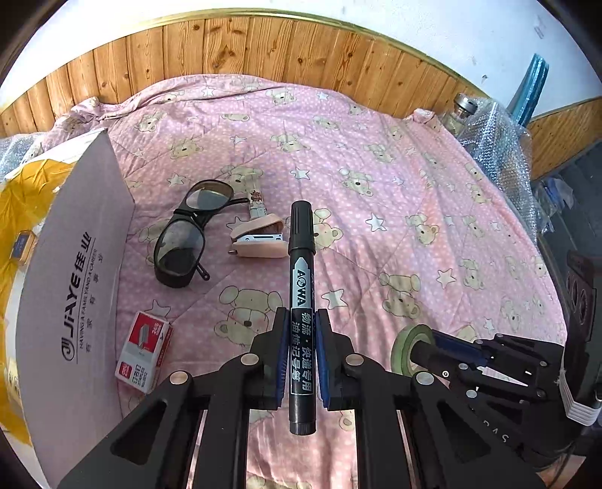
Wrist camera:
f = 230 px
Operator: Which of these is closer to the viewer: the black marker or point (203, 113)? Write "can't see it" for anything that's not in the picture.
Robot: the black marker
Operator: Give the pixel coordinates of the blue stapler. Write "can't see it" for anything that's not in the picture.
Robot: can't see it
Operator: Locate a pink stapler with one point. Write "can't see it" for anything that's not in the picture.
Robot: (257, 241)
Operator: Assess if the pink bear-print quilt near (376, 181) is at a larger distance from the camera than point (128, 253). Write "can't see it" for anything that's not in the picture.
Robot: yes
